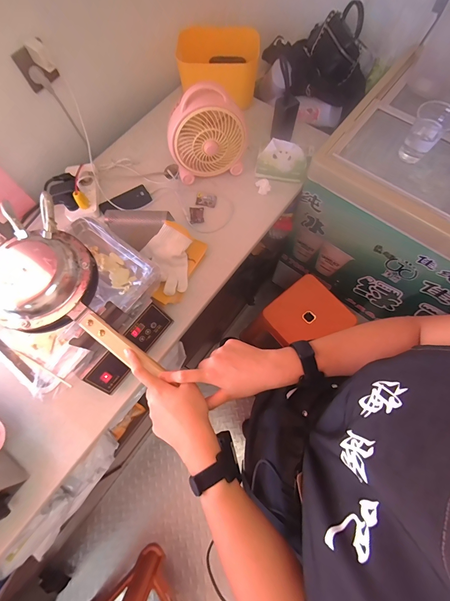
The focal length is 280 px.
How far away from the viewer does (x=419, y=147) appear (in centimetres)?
69.8

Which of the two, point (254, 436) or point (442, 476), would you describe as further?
point (254, 436)

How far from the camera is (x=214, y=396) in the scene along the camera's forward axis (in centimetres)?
41.4

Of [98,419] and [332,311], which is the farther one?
[332,311]

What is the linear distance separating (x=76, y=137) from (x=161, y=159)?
25.9cm

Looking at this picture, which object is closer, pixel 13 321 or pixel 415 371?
pixel 415 371

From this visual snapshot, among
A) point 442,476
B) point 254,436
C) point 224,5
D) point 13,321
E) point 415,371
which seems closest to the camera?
point 442,476

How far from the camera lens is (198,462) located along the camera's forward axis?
35.5 cm

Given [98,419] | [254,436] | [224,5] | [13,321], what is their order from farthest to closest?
[224,5]
[98,419]
[254,436]
[13,321]

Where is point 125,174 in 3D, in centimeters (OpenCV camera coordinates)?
(-31.1, -39.5, 86.7)

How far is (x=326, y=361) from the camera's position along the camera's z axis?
39.4cm

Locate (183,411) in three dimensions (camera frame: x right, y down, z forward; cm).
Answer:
(-5.8, 15.5, 38.9)

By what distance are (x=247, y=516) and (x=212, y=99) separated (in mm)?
807

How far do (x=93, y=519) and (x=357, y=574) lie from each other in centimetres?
143.0

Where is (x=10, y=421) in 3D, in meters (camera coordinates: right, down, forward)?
(-0.487, 0.275, 0.631)

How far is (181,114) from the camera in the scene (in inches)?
26.45

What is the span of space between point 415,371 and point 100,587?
1571 millimetres

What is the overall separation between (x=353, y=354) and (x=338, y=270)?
726 millimetres

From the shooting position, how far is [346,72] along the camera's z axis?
897mm

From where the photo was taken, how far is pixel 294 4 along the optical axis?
0.878 metres

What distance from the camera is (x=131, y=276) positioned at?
0.638 meters

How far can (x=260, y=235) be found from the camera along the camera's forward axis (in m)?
0.821

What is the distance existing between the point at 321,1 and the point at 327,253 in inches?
29.59
